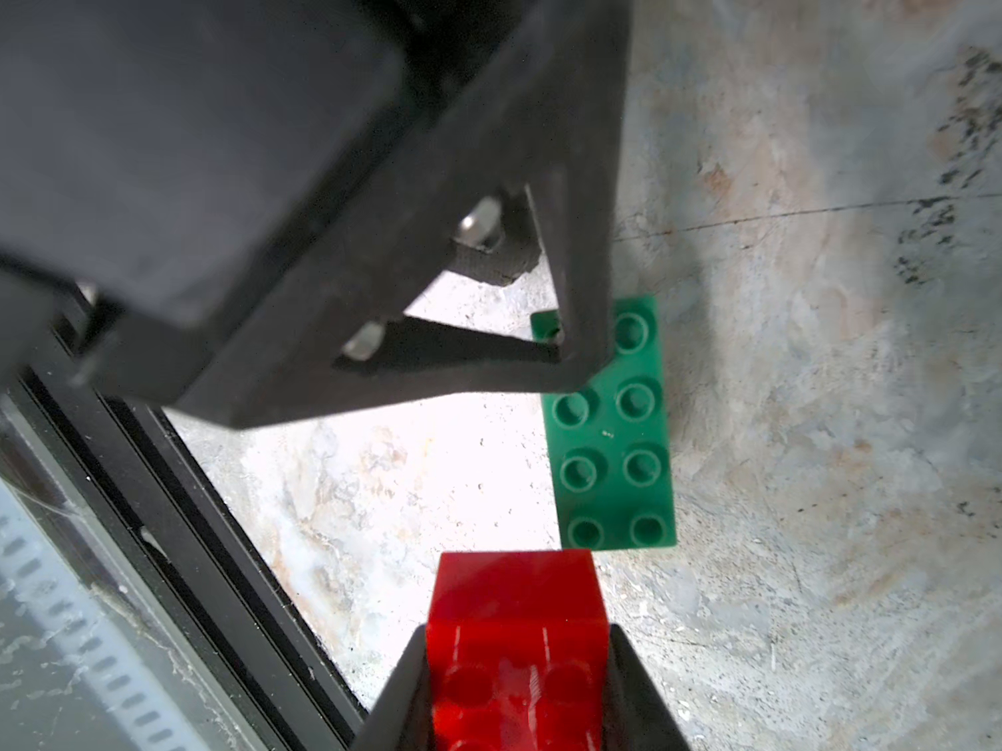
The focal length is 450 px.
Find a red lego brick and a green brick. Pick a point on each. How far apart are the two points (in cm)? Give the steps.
Red lego brick: at (515, 633), depth: about 7.6 cm
Green brick: at (608, 422), depth: about 11.9 cm
Gap in the image plane: about 4.0 cm
Depth gap = 11.9 - 7.6 = 4.3 cm
Total distance = sqrt(gap in the image plane^2 + depth gap^2) = sqrt(4.0^2 + 4.3^2) = 5.9 cm
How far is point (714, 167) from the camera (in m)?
0.134
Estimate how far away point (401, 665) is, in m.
0.077
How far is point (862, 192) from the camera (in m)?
0.130
